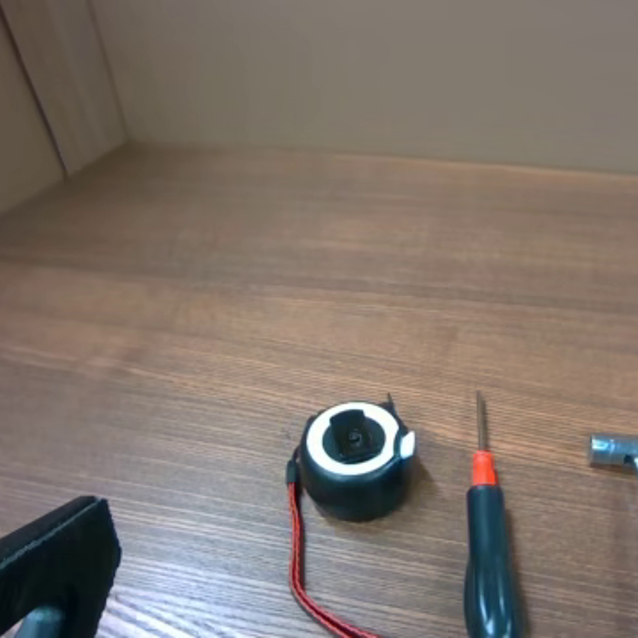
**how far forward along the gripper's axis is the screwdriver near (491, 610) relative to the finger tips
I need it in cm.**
7.9cm

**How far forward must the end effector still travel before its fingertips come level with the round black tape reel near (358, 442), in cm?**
14.8cm

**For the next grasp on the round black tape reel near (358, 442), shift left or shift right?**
Left

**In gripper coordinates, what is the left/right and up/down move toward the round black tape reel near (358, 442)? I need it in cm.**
Left by 1.6cm, down by 9.9cm

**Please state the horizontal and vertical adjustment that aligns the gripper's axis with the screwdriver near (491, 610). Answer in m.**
Right by 0.038m, down by 0.125m

